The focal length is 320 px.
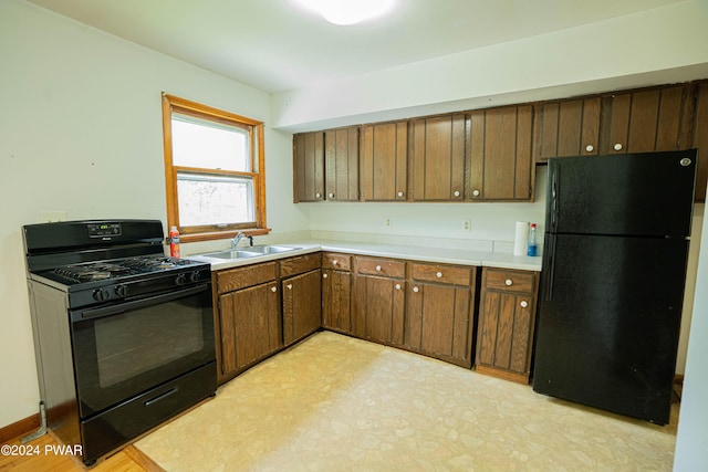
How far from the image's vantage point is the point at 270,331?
2746 mm

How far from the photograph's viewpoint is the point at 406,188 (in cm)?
304

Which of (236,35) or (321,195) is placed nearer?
(236,35)

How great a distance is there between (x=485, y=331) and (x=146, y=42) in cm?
333

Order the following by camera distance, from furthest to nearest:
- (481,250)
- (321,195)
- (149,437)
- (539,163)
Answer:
(321,195)
(481,250)
(539,163)
(149,437)

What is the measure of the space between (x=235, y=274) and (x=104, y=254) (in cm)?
83

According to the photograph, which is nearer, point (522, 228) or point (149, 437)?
point (149, 437)

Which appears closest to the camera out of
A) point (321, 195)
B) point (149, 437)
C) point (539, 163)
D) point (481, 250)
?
point (149, 437)

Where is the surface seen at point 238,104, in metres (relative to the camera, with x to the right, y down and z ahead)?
(-1.11, -1.27, 3.08)

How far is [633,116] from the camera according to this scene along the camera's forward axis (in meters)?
2.16

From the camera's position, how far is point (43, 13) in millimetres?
1892

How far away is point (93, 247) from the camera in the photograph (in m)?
2.07

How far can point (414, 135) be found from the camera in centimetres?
297

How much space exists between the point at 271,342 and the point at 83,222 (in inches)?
62.9

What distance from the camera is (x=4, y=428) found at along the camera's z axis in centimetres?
184

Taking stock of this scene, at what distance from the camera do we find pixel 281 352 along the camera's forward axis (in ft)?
9.61

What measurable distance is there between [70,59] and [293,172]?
208cm

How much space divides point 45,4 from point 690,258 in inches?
179

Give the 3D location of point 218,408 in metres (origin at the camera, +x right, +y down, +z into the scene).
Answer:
(-0.91, 1.16, 2.14)

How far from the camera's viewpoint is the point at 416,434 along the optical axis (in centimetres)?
189

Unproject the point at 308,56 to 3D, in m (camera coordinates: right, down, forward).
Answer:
(-0.36, -1.41, 2.52)

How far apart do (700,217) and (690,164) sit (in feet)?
2.64

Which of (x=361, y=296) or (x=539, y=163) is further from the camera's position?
(x=361, y=296)
